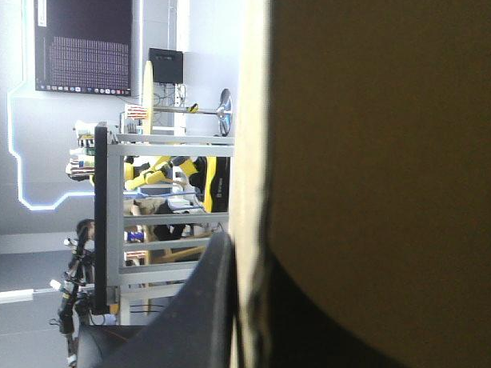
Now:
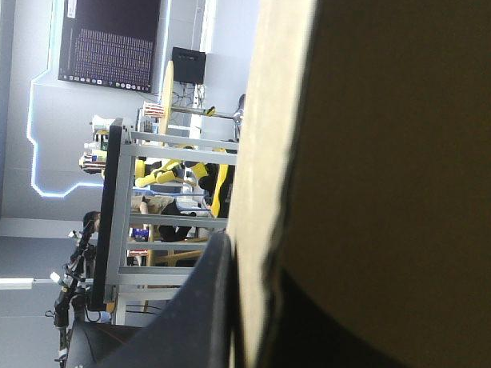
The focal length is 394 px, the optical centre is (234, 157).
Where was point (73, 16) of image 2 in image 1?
[44, 24]
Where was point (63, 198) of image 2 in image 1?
[53, 209]
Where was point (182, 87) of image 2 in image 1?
[162, 88]
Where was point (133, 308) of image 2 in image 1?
[136, 308]
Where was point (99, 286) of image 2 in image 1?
[100, 290]
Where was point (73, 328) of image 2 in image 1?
[80, 333]
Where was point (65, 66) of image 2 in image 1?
[42, 76]
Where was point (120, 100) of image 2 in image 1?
[101, 105]
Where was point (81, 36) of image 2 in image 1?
[55, 44]
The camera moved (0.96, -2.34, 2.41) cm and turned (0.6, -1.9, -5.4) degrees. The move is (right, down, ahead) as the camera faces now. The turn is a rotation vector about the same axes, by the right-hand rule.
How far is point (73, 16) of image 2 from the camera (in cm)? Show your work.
Same point in image 1: (44, 24)
Lens distortion: small
Without the rotation = (44, 24) rotated by (-0.6, 1.9, 5.4) degrees = (73, 14)
Disparity in y = 14 − 16 = -2 px, too small to triangulate
Depth by eye ≈ 652.5 cm
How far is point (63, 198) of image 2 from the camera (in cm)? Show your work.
Same point in image 1: (53, 209)
Lens distortion: small
Without the rotation = (53, 209) rotated by (-0.6, 1.9, 5.4) degrees = (64, 196)
Disparity in y = 196 − 198 = -2 px, too small to triangulate
Depth by eye ≈ 690.2 cm
